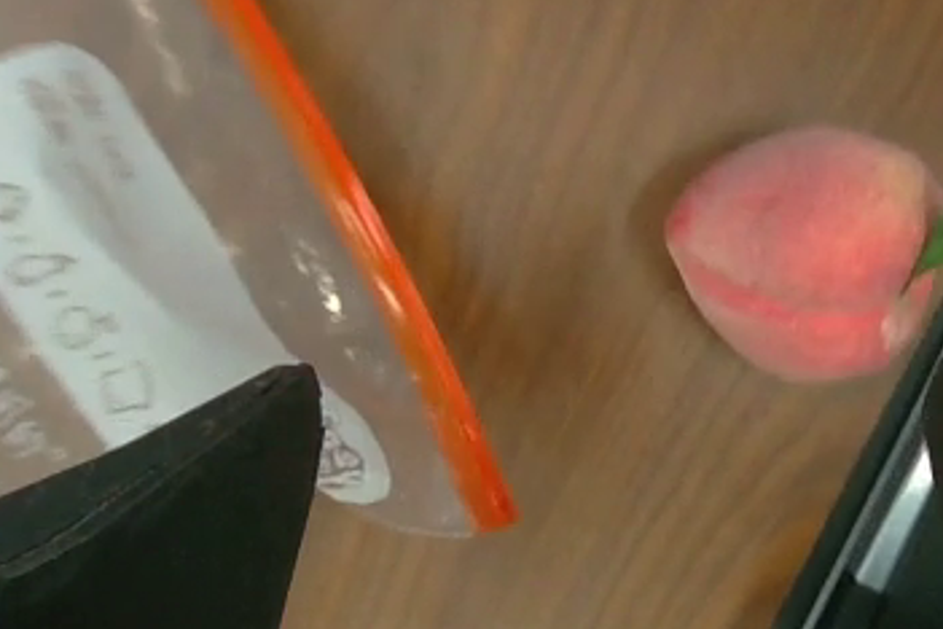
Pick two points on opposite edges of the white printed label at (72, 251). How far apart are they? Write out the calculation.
Actual size ≈ 6.6 cm
Edges: (0, 300), (179, 181)
Size in pixels = √((179 − 0)² + (300 − 181)²) = 215 px
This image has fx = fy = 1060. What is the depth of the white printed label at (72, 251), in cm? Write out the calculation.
Distance = focal length × actual size ÷ size in pixels = 1060 × 6.6 ÷ 215 = 32.5 cm
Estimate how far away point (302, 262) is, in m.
0.33
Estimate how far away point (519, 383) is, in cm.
33.6
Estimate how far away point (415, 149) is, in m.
0.33
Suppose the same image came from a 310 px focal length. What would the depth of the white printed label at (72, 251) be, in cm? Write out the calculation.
Distance = focal length × actual size ÷ size in pixels = 310 × 6.6 ÷ 215 = 9.5 cm
